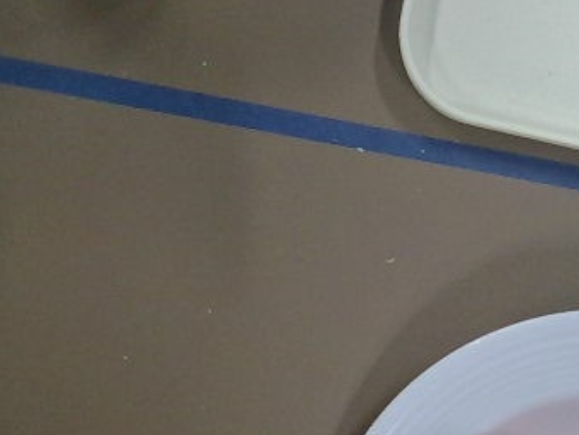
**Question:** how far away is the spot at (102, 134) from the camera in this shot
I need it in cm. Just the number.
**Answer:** 32

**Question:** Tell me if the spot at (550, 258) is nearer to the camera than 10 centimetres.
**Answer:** Nope

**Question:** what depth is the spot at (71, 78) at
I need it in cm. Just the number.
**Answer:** 32

